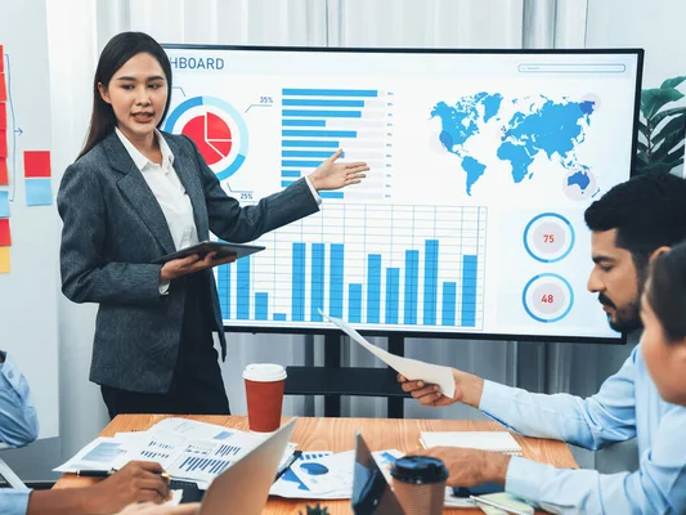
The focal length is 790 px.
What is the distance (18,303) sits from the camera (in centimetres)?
261

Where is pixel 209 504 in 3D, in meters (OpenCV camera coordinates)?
(-0.13, 0.23, 0.75)

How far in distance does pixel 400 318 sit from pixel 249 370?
1344 millimetres

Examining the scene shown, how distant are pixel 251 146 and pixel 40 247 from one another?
0.78 m

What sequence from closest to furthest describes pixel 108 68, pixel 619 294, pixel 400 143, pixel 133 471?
pixel 133 471 < pixel 619 294 < pixel 108 68 < pixel 400 143

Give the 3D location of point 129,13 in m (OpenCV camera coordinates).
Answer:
(-0.80, -0.91, 2.95)

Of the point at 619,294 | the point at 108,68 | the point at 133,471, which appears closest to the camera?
the point at 133,471

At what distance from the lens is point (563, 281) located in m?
2.70

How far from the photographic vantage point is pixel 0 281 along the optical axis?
257 cm

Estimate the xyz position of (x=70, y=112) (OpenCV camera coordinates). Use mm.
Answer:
(-1031, -547, 2976)

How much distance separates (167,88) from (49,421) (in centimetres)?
129

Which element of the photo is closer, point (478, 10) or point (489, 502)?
point (489, 502)

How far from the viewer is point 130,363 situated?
198 cm

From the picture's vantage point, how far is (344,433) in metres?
1.49

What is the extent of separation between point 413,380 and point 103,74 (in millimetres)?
1149

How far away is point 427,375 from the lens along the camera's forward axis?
151 centimetres

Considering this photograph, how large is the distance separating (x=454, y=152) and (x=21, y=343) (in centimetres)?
158

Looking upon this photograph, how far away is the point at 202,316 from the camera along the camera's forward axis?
83.9 inches

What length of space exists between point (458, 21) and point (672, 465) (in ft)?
7.07

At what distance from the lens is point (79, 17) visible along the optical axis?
294cm

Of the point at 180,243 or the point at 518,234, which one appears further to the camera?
the point at 518,234

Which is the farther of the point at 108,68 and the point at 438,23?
the point at 438,23

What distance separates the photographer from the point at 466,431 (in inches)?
59.4
